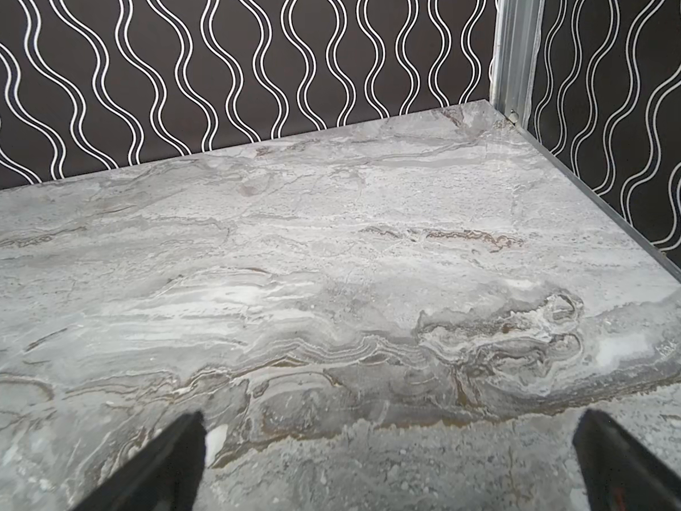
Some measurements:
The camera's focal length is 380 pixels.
less depth (pixel (447, 487) vs pixel (169, 109)): pixel (447, 487)
measured depth of pixel (622, 5): 27.3 centimetres
closer to camera (pixel (562, 388) vs pixel (176, 161)): pixel (562, 388)
closest to lens, pixel (373, 377) or pixel (509, 205): pixel (373, 377)
